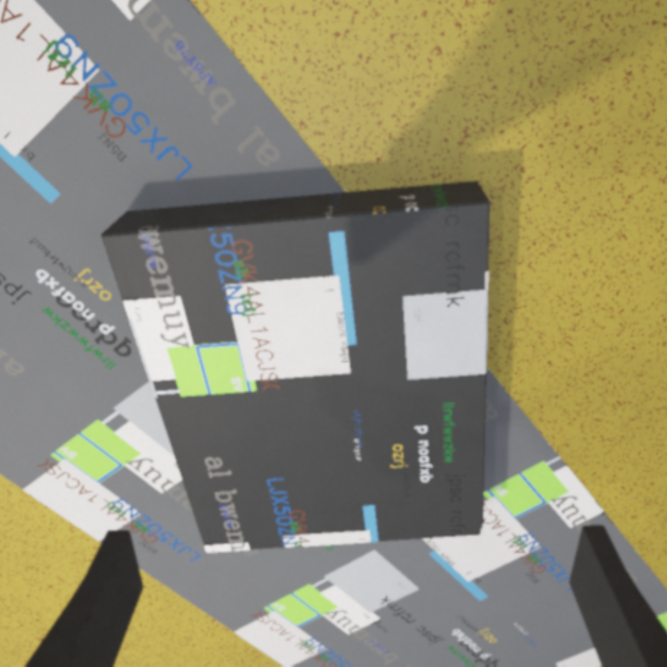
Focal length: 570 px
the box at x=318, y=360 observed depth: 22.9 centimeters
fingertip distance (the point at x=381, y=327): 10.2 centimeters
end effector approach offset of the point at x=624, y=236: 12.6 centimeters
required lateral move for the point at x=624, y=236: right
